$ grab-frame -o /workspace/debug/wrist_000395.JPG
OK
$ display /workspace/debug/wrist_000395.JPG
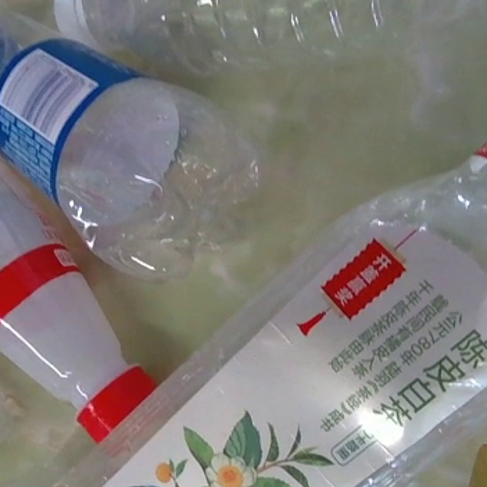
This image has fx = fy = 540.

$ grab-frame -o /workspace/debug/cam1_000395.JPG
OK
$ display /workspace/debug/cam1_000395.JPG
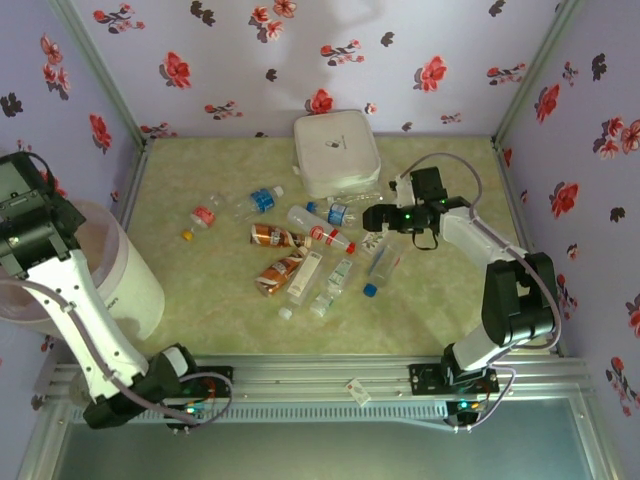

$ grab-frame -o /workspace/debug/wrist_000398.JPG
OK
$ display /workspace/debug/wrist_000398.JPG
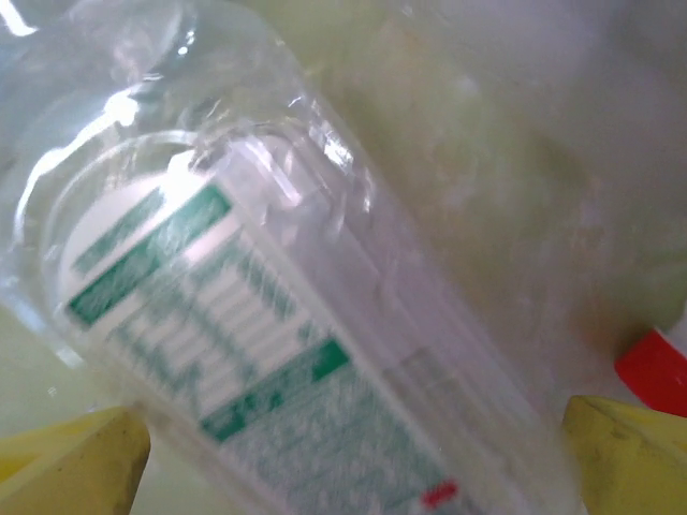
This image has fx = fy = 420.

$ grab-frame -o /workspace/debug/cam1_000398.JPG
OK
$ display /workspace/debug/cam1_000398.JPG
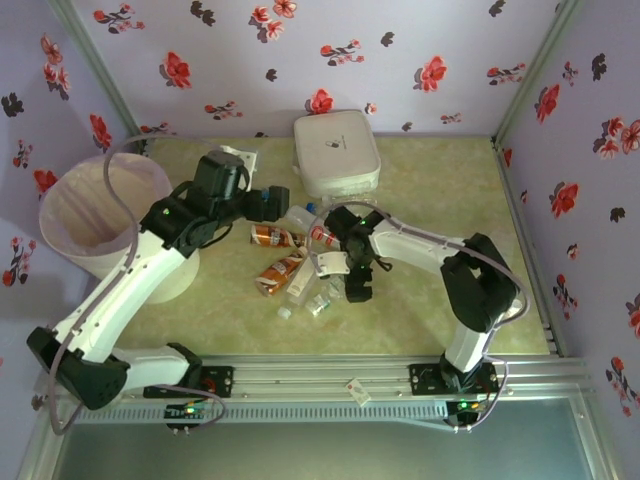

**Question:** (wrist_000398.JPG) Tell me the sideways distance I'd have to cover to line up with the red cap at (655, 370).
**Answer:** 3.3 inches right

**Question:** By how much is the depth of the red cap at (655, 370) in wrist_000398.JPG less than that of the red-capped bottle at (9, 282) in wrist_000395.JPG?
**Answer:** 3.3 inches

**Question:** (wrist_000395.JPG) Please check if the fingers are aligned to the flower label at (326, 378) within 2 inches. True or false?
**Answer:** true

